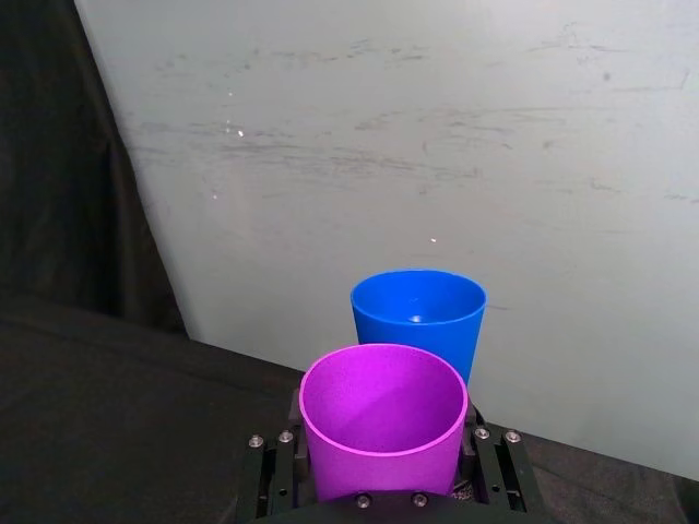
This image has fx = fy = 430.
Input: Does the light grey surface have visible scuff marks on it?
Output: Yes, the light grey surface has visible scuff marks.
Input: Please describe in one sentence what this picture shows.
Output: A purple cup sits at a black gripper in front of a blue cup, with a scuffed light grey surface and dark fabric around them.
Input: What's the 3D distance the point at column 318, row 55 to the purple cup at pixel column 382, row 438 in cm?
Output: It comes to 53.0 cm.
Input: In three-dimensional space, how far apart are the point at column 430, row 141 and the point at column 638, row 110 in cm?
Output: Looks like 21.9 cm.
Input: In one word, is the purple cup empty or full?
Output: Empty
